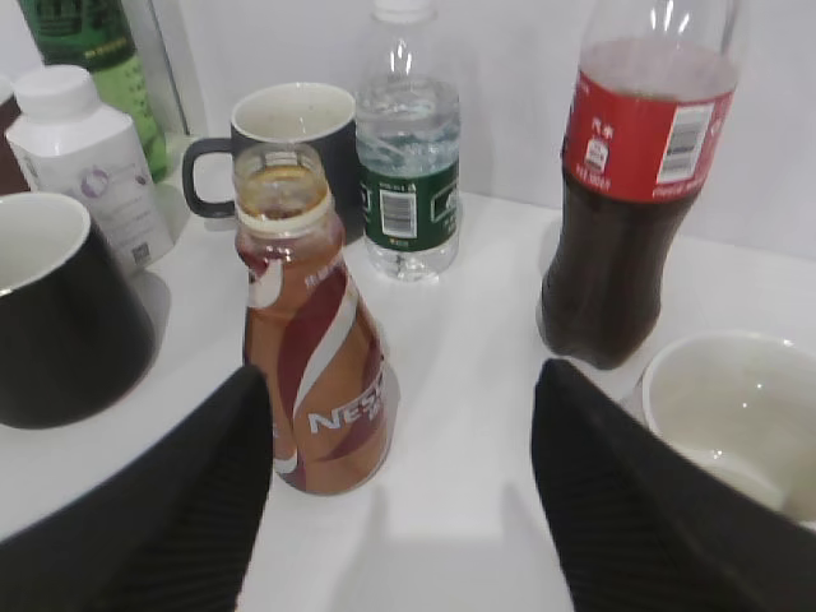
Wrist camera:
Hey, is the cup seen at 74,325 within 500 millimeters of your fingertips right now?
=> yes
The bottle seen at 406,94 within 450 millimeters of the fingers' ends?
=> yes
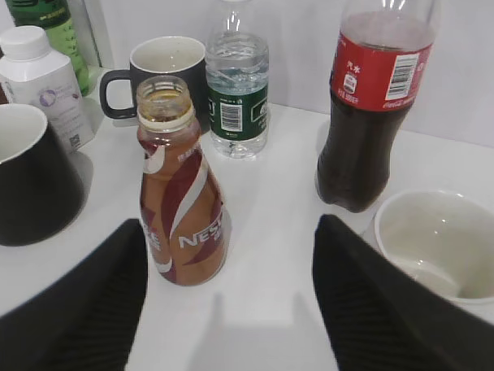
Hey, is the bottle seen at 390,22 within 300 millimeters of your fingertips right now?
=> yes
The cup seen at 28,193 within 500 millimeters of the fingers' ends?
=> yes
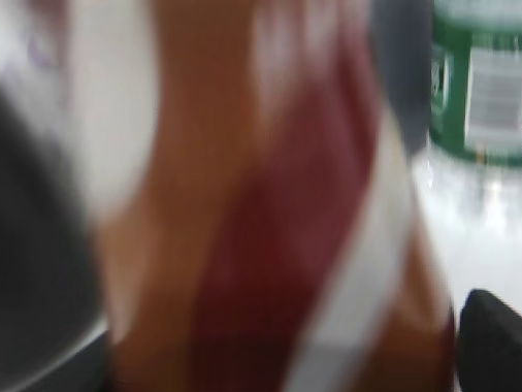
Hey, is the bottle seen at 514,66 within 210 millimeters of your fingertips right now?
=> yes
